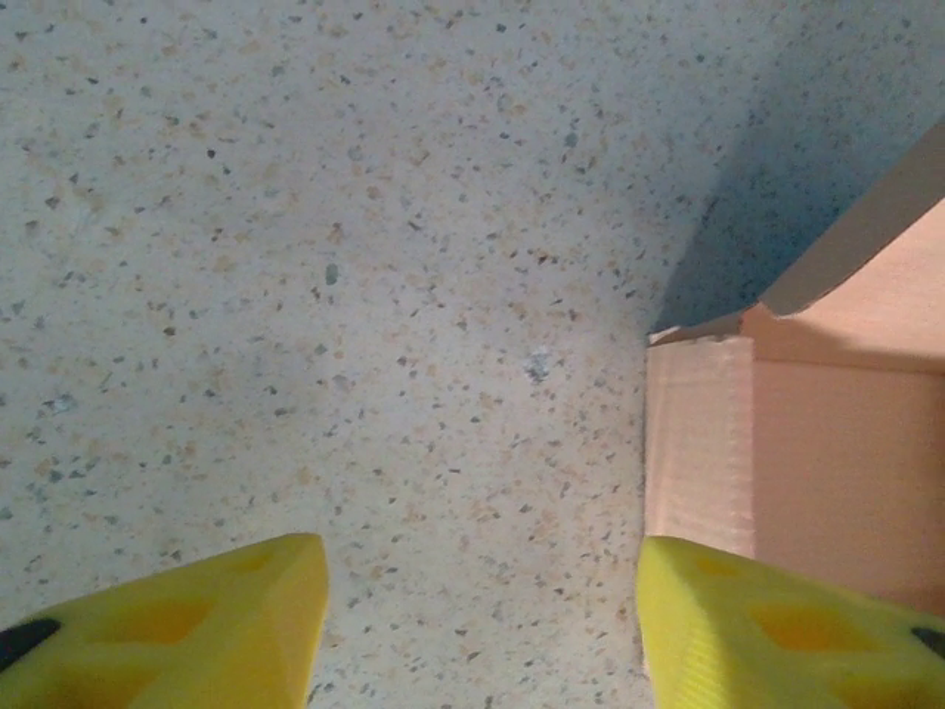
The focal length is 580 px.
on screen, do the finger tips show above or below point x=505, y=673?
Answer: The finger tips appear above point x=505, y=673 in the photo.
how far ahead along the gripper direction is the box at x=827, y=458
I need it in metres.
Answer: Approx. 0.100 m.
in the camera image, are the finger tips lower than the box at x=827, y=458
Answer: Yes.
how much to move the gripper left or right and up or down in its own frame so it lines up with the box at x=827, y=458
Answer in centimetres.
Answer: Move the gripper 12.4 cm to the right and 5.4 cm down.
